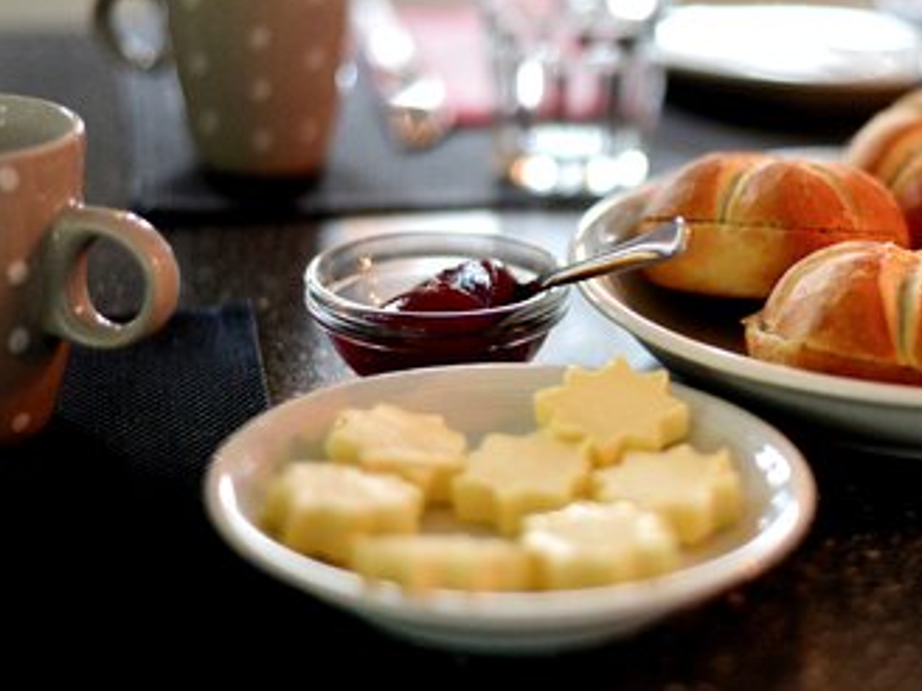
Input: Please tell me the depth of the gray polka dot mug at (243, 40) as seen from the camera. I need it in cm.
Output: 113.0
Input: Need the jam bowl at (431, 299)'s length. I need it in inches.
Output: 3.3
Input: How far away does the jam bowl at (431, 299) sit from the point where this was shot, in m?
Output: 0.916
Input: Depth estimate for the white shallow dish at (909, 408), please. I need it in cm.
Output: 84.5
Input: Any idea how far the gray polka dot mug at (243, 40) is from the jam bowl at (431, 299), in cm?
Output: 25.7
